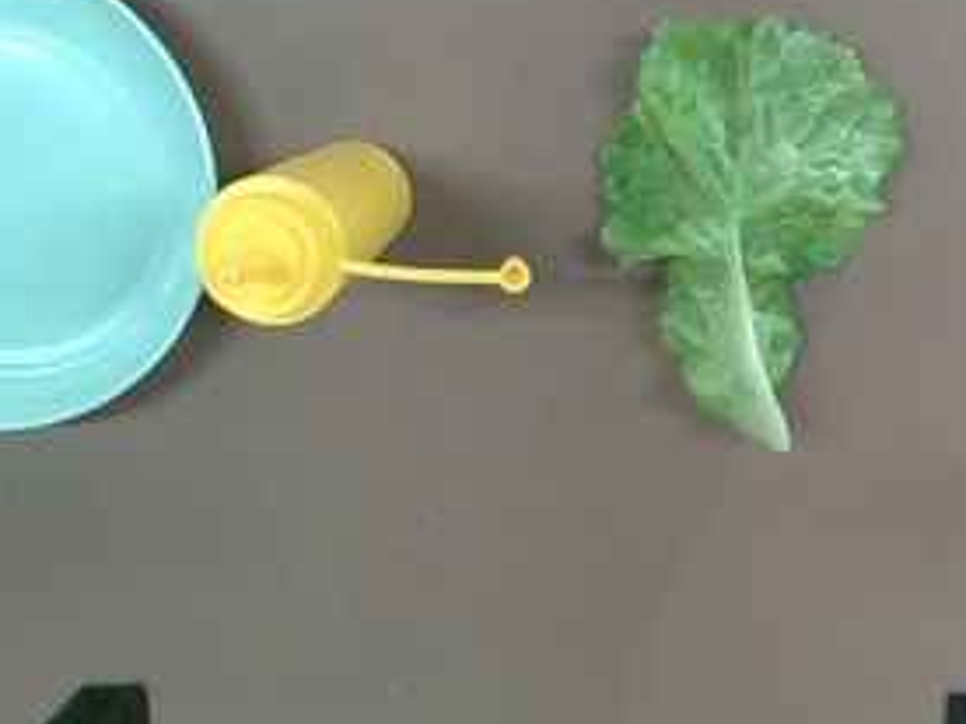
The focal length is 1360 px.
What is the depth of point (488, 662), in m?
0.595
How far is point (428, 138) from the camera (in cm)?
55.8
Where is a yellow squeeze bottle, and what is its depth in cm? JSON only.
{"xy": [295, 229], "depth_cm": 41.5}
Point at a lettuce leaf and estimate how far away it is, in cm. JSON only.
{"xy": [754, 155], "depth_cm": 54.1}
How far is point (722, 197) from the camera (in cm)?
54.0
